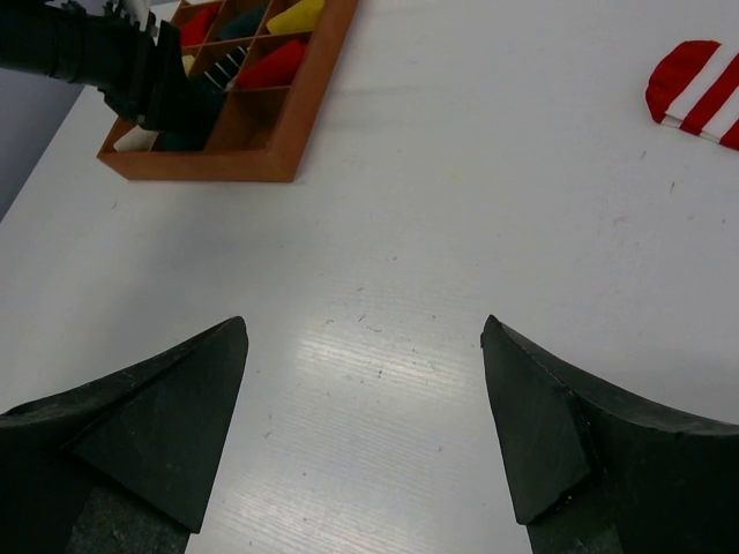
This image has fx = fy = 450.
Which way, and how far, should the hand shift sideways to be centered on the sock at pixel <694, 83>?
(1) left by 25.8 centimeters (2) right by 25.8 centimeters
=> (2) right by 25.8 centimeters
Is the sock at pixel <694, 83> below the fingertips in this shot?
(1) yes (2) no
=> (2) no
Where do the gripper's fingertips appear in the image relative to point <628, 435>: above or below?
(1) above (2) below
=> (1) above
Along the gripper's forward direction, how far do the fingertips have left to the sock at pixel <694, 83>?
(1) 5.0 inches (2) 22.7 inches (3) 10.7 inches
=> (3) 10.7 inches
